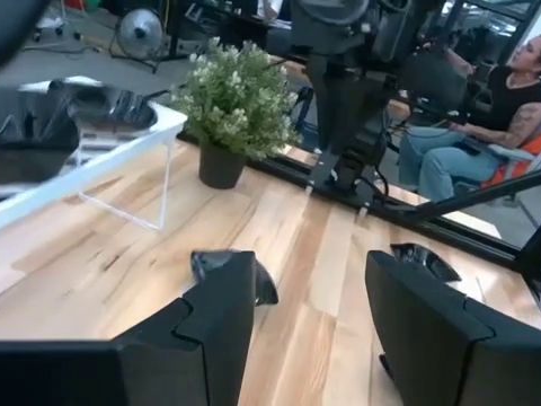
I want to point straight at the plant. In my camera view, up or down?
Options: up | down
up
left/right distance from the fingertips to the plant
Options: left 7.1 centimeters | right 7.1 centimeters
left 7.1 centimeters
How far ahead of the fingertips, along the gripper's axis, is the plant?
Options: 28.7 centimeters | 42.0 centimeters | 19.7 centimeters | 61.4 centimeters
42.0 centimeters
